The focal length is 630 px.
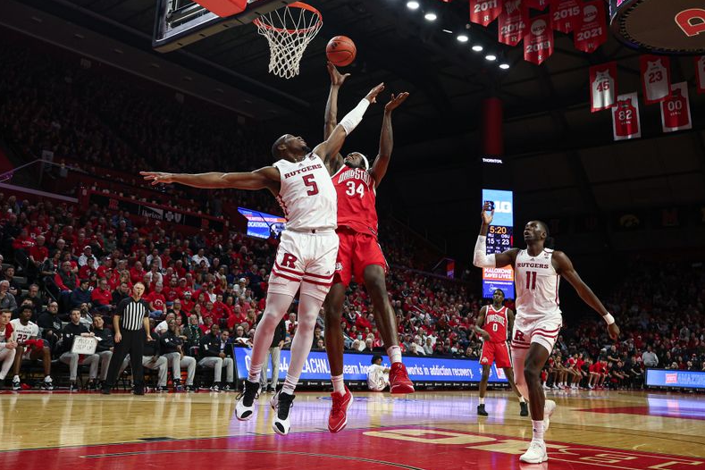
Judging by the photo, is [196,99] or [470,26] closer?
[470,26]

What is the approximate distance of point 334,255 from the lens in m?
5.02

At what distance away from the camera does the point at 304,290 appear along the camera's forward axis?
197 inches

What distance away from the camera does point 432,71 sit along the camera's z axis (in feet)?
87.7

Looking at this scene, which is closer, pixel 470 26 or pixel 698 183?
pixel 470 26

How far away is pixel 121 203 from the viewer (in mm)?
19635

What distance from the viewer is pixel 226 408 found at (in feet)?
29.2

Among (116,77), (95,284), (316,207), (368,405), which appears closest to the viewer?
(316,207)

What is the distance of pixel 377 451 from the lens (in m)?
5.06

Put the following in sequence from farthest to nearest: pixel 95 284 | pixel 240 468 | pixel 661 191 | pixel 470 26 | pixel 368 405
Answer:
pixel 661 191 → pixel 470 26 → pixel 95 284 → pixel 368 405 → pixel 240 468

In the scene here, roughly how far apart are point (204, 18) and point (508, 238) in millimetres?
16505

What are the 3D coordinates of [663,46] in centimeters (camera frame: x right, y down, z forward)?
(584, -355, 1183)

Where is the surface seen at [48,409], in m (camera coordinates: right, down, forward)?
(-3.69, 2.12, 7.65)

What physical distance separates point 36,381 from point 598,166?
27042 mm

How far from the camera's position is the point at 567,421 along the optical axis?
954cm

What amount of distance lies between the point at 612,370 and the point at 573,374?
117 inches

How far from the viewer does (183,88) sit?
2805 centimetres

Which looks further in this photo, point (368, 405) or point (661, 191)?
point (661, 191)

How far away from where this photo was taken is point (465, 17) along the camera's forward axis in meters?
21.7

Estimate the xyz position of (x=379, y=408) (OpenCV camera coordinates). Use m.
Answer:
(0.43, 2.82, 10.21)

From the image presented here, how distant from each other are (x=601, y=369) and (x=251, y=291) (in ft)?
52.8

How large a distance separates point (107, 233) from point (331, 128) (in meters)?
13.0

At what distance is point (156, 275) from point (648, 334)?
76.3 feet
